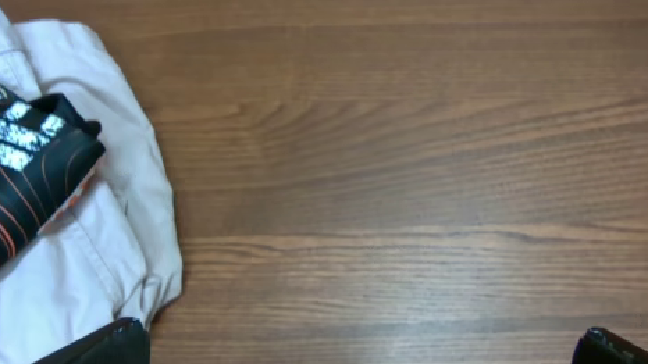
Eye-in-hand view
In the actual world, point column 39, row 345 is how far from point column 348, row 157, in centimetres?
24.2 centimetres.
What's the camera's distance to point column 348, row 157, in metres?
0.383 metres.
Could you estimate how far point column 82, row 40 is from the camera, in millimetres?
377 millimetres.
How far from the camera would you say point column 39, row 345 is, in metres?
0.263 metres.
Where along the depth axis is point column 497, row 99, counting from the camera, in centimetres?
39.9 centimetres.
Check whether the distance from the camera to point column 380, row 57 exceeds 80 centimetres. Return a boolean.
False
